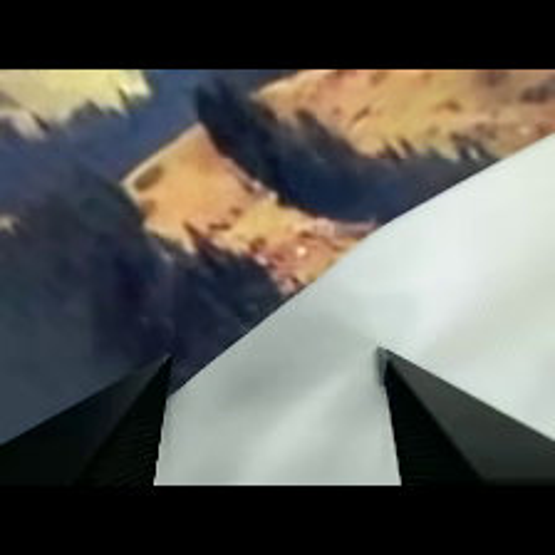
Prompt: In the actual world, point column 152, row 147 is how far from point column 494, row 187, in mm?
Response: 106 millimetres or so.

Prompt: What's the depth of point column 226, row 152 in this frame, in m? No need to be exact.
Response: Roughly 0.18 metres.

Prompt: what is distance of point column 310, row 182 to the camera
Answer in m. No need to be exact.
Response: 0.19 metres, roughly.

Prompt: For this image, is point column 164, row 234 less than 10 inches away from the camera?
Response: yes

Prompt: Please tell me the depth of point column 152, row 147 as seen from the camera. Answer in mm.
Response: Maybe 183 millimetres.

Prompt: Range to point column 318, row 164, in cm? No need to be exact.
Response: Around 18 centimetres.

